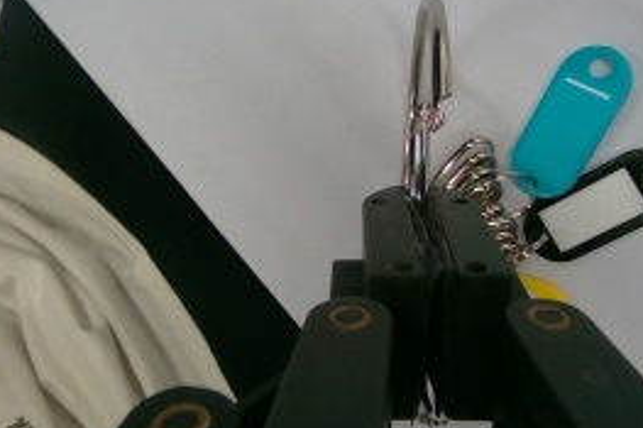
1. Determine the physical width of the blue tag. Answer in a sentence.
Edge to edge, the blue tag spans 2.1 centimetres.
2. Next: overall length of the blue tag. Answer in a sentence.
Judging from the image, the blue tag is about 4.7 centimetres long.
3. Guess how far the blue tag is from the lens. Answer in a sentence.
From the viewpoint of this photo, the blue tag is 15.5 centimetres away.
